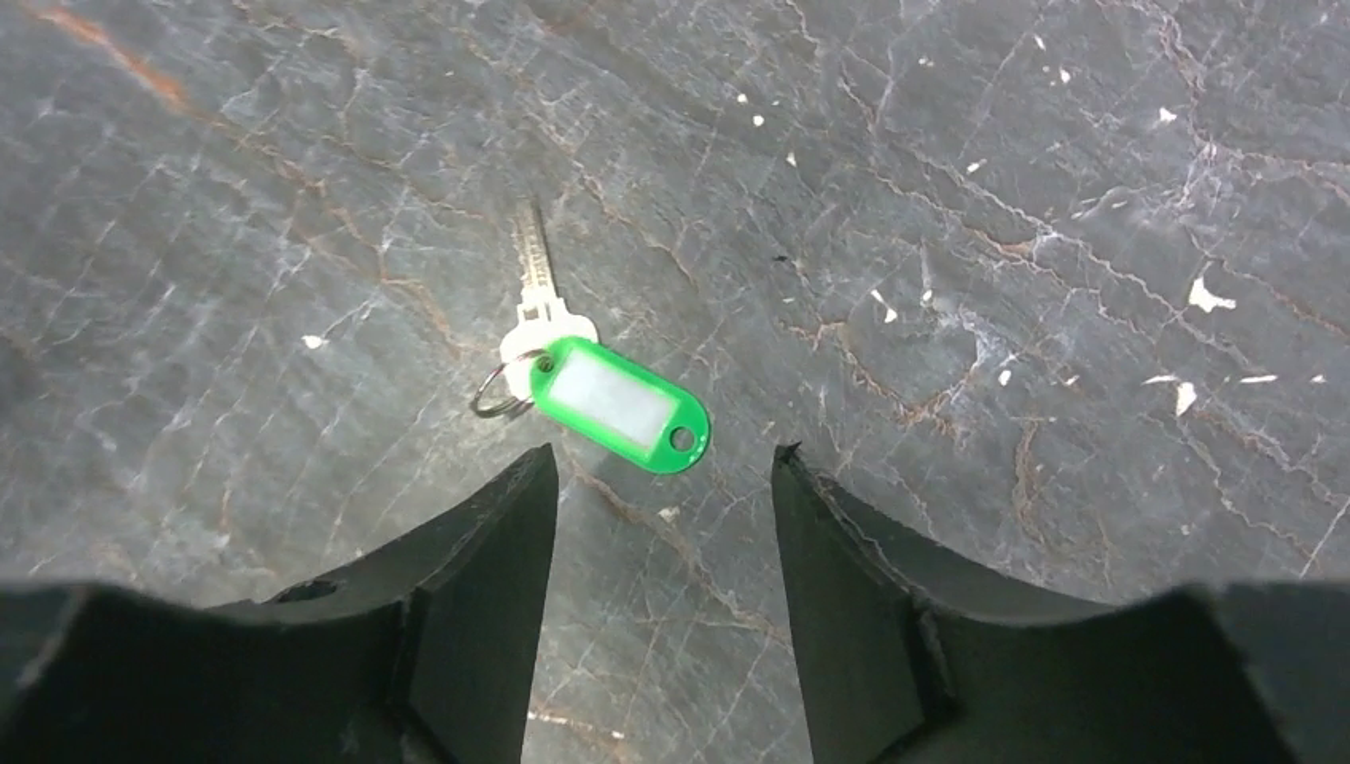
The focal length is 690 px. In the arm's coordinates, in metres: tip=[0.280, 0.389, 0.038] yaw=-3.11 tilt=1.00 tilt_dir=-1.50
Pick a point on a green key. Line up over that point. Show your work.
Green key: at (607, 398)
Going straight down, the gripper lands at: (671, 461)
Offset right in the picture ≈ -0.016 m
Offset up in the picture ≈ 0.015 m
Picture right, in the arm's axes = (cos(yaw), sin(yaw)) = (cos(-3.11), sin(-3.11)) = (-1.000, -0.032)
Picture up, in the arm's axes = (-sin(yaw), cos(yaw)) = (0.032, -1.000)
Move = offset right · picture right + offset up · picture up = -0.016 · (-1.000, -0.032) + 0.015 · (0.032, -1.000) = (0.016, -0.014) m
Target = tip + move = (0.280, 0.389) + (0.016, -0.014) = (0.296, 0.375) m
Distance to move = √(0.016² + (-0.014)²) = 0.021 m
Lined up before the move (within 0.02 m)? 0.021 ≥ 0.02, so no
